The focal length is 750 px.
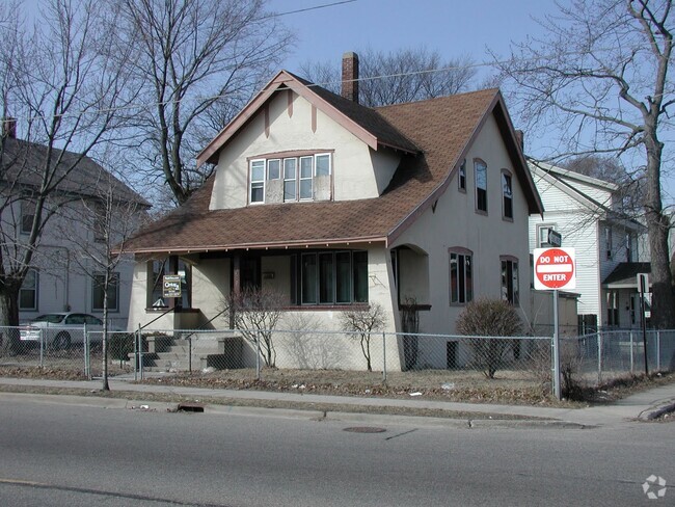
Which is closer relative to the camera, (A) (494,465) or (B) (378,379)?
(A) (494,465)

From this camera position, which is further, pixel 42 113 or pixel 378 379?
pixel 42 113

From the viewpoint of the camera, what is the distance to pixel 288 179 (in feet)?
74.0

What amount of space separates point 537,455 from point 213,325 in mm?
14424

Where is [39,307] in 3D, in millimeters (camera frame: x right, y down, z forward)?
(-12765, 2295, 32281)

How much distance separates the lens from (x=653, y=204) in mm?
24016

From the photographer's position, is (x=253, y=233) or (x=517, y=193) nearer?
(x=253, y=233)

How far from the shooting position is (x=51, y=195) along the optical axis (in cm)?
2814

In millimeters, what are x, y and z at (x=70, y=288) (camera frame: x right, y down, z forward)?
(-11995, 1561, 33750)

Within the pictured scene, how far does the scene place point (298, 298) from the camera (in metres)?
21.5

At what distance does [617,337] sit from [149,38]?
64.4 feet

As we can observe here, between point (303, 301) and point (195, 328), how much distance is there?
11.8 ft

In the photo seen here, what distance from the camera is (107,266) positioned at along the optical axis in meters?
15.7

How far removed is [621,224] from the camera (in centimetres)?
3456

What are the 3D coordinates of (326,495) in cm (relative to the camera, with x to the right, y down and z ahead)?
(-11, 233, 725)

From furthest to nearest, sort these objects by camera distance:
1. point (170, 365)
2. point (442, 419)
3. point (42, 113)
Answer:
1. point (42, 113)
2. point (170, 365)
3. point (442, 419)

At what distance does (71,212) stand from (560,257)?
2292 centimetres

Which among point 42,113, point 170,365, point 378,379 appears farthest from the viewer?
point 42,113

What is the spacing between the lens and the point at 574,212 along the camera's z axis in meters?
33.2

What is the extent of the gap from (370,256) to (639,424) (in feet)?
27.3

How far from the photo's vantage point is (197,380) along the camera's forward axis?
56.8 ft

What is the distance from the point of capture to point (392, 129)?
77.1ft

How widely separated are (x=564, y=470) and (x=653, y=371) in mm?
12031
